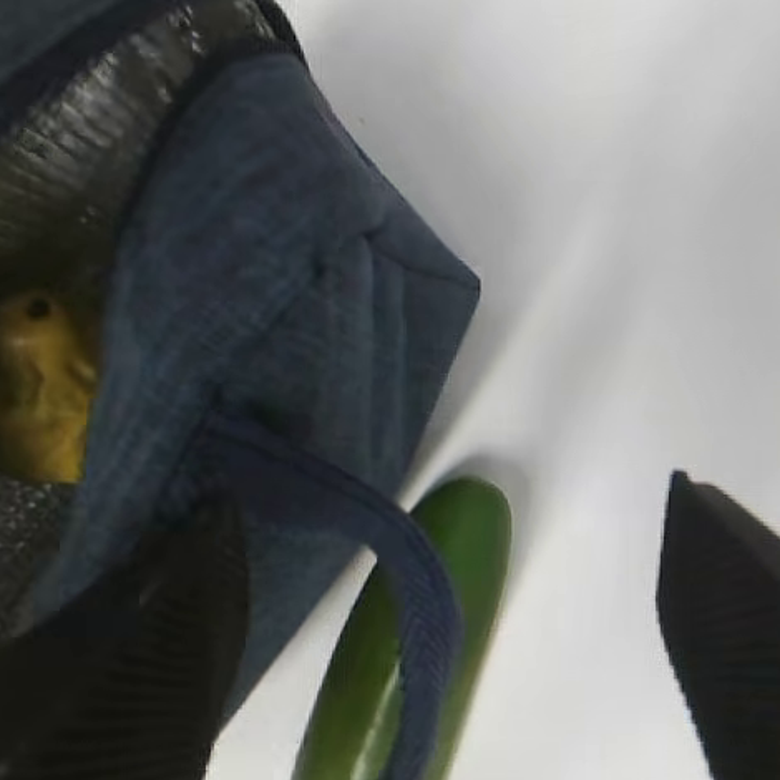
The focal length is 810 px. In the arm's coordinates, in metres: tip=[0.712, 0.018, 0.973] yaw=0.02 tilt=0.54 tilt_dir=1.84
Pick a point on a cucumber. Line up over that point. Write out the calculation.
Cucumber: pixel (463, 515)
Going straight down, the gripper lands at: (516, 484)
Offset right in the picture ~ -0.015 m
Offset up in the picture ~ -0.009 m
Picture right, in the arm's axes = (cos(yaw), sin(yaw)) = (cos(0.02), sin(0.02)) = (1.000, 0.020)
Picture up, in the arm's axes = (-sin(yaw), cos(yaw)) = (-0.020, 1.000)
Move = offset right * picture right + offset up * picture up = -0.015 * (1.000, 0.020) + (-0.009) * (-0.020, 1.000) = (-0.015, -0.009) m
Target = tip + move = (0.712, 0.018) + (-0.015, -0.009) = (0.697, 0.009) m
Distance to move = sqrt((-0.015)**2 + (-0.009)**2) = 0.017 m
Lined up before the move (within 0.02 m)? 0.017 < 0.02, so yes
